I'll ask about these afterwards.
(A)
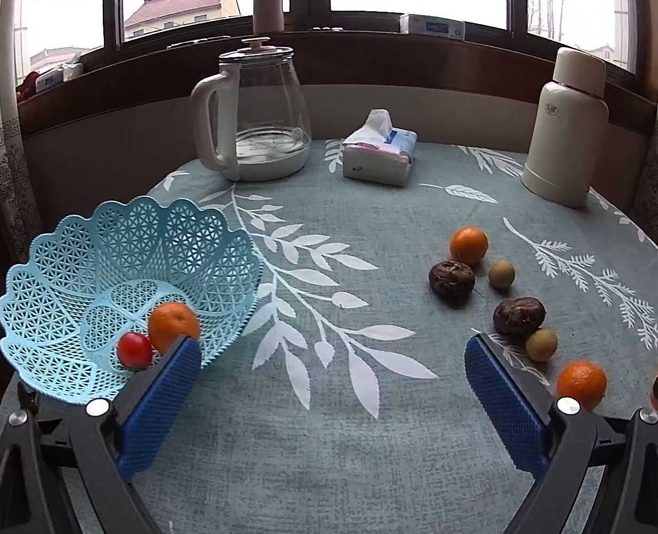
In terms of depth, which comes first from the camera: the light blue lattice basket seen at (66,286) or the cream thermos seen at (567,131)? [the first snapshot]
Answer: Should be the light blue lattice basket.
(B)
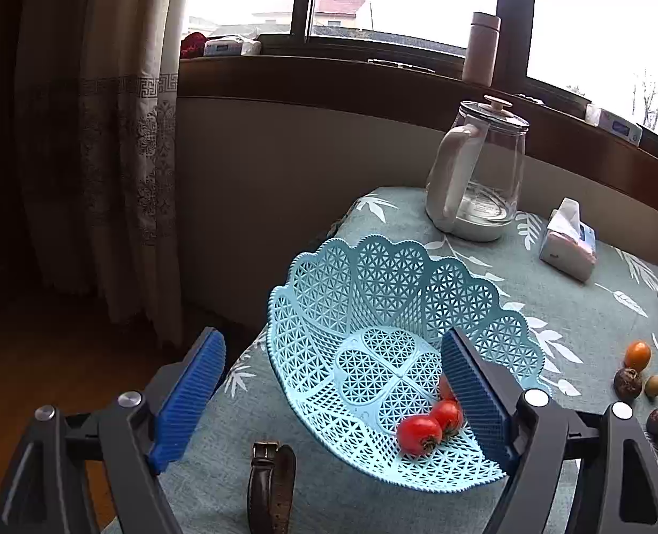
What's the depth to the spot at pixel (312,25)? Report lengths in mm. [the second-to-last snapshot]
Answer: Approximately 627 mm.
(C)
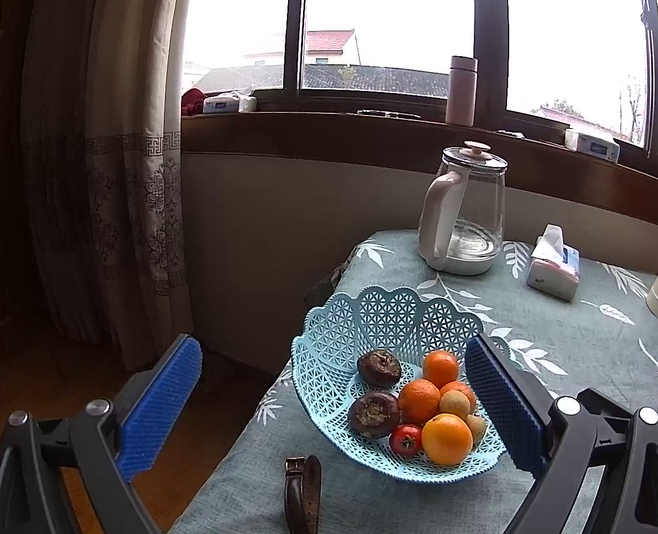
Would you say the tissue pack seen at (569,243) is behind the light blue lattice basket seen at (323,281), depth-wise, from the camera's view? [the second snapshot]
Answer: yes
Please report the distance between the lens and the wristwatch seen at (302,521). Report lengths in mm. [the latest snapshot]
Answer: Depth: 172 mm.
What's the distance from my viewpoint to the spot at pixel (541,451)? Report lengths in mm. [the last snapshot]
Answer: Somewhere near 58 mm.
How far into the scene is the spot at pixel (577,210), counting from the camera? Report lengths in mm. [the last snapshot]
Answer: Its depth is about 599 mm.
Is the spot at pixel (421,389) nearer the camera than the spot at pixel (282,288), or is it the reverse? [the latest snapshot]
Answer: The nearer one is the spot at pixel (421,389).
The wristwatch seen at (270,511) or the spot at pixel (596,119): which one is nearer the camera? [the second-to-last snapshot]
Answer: The wristwatch seen at (270,511) is closer.
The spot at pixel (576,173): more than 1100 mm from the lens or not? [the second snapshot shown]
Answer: no
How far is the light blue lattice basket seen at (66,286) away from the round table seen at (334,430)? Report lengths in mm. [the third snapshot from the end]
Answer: I get 251 mm.
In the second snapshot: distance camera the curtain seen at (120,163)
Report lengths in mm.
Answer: 785 mm, roughly.
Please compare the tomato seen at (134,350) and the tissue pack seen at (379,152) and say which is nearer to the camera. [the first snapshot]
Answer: Going with the tomato.
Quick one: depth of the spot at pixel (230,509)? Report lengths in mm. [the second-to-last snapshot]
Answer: The spot at pixel (230,509) sits about 146 mm away.
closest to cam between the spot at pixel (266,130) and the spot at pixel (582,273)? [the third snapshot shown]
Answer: The spot at pixel (582,273) is closest.
